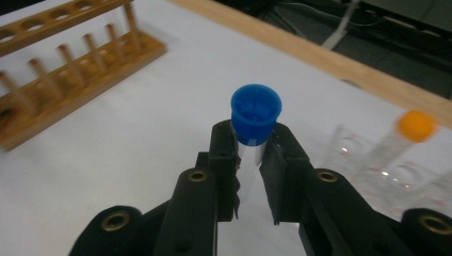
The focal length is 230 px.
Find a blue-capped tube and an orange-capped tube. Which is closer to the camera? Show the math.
Blue-capped tube: pixel (254, 113), depth ≈ 7.6 cm
Orange-capped tube: pixel (416, 125), depth ≈ 15.4 cm
Compare the depths: 7.6 < 15.4
Closer: blue-capped tube
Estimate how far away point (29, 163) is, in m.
0.24
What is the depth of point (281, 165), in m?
0.08
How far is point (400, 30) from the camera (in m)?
1.66
